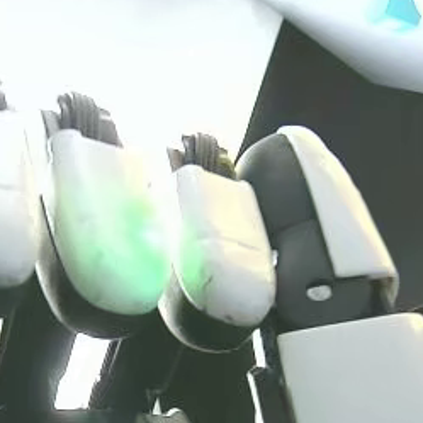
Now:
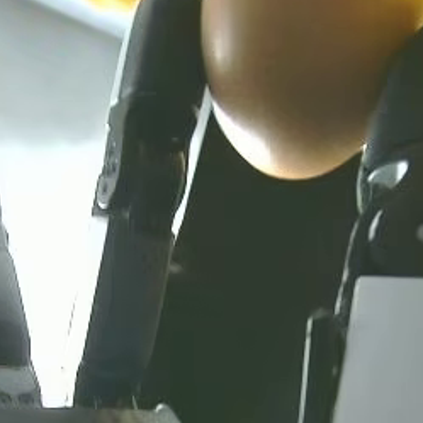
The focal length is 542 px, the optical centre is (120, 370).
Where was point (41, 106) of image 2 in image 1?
[131, 2]
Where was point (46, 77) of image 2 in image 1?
out of view
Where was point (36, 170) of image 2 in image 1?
[122, 57]
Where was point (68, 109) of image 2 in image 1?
[152, 10]
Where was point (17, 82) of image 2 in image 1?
out of view
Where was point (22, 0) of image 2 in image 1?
out of view
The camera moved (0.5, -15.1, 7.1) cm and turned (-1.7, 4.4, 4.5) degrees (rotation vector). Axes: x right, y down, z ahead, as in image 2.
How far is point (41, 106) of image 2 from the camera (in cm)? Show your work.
Same point in image 1: (131, 2)
Lens distortion: too large to triangulate
Depth by eye ≈ 39.7 cm
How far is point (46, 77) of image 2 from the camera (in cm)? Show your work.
Same point in image 1: out of view, so can't triangulate
Depth by eye ≈ 39.1 cm
